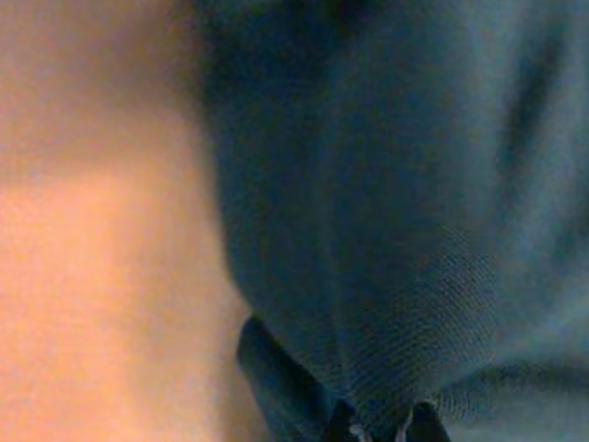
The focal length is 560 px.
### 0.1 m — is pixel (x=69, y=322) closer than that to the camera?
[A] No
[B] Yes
A

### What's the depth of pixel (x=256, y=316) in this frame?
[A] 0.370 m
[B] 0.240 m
B

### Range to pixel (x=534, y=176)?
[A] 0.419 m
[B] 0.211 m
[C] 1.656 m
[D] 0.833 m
B

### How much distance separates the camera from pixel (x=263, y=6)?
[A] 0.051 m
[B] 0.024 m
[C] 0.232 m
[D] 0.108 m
C

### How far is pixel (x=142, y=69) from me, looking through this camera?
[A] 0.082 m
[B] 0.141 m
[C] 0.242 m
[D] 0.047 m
C

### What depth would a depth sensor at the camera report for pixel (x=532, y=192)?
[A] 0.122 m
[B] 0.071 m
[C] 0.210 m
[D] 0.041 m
C

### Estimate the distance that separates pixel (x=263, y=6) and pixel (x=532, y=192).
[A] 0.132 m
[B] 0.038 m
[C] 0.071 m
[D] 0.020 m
A

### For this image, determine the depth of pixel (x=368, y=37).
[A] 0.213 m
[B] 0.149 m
A

